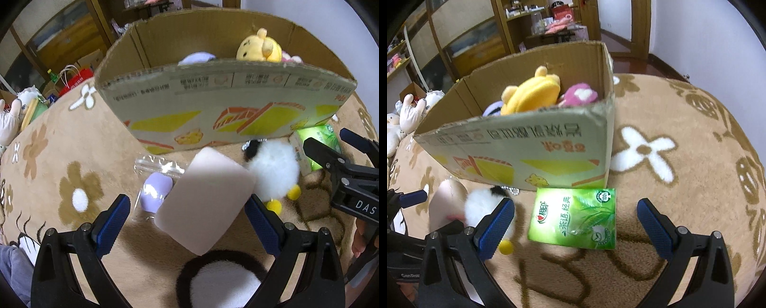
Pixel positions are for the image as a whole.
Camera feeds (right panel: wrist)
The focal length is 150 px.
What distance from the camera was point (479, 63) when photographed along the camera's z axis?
0.950 m

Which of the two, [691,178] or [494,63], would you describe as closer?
[691,178]

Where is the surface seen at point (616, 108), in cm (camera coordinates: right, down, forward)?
(6.4, -7.8, 21.9)

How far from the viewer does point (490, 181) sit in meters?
0.159

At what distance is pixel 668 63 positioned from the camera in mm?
1156

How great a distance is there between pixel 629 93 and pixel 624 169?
0.157 meters

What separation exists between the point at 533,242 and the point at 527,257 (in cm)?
1.9

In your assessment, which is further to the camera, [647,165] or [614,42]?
[614,42]

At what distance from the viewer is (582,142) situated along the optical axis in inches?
3.00

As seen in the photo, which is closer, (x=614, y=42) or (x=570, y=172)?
(x=570, y=172)

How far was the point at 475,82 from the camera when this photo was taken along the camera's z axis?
18.6cm

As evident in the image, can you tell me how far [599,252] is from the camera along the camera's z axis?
115 millimetres

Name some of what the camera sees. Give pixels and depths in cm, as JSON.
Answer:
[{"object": "green tissue pack", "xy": [577, 217], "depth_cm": 11.1}]

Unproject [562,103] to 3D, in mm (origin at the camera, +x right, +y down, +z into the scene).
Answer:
(-16, -63, 162)

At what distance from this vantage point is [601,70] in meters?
0.163

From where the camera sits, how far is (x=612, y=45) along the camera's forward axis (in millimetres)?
1382

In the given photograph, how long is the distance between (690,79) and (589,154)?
1543 mm

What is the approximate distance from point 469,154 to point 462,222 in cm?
8.1
